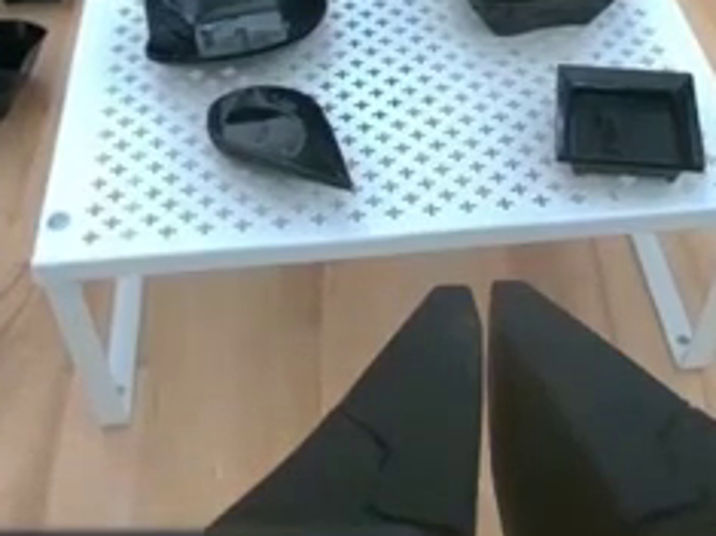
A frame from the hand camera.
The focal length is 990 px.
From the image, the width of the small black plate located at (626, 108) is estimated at 6 centimetres.
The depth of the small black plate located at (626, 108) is 44 centimetres.
